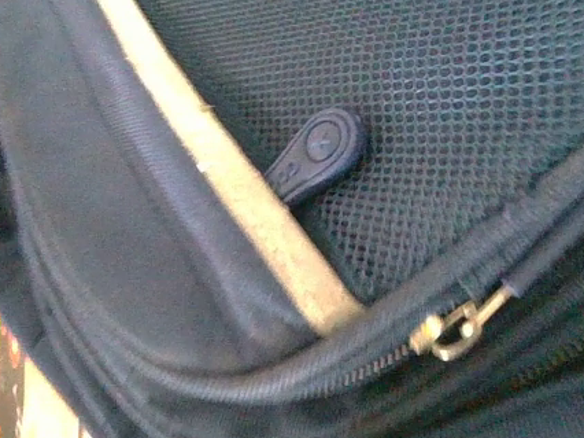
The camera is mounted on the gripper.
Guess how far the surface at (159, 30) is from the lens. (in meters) About 0.155 meters
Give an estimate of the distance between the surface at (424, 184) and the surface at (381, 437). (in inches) About 2.0 inches
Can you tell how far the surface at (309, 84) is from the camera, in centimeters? About 12.5 centimeters
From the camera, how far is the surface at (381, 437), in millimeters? About 109 millimeters
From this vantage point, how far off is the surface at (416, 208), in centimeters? About 10.4 centimeters
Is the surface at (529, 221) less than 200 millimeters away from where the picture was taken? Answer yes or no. Yes
